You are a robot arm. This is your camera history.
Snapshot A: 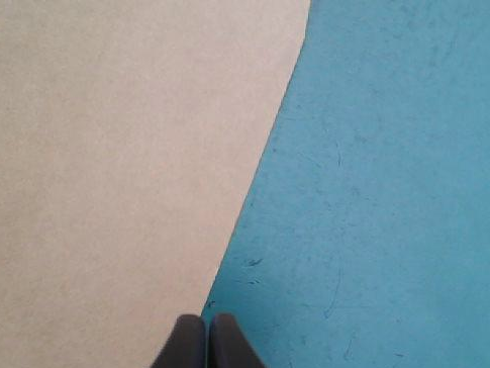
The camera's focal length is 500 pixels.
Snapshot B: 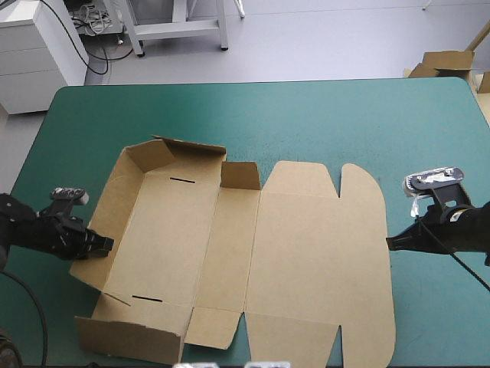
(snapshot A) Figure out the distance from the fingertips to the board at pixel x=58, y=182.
16.7 centimetres
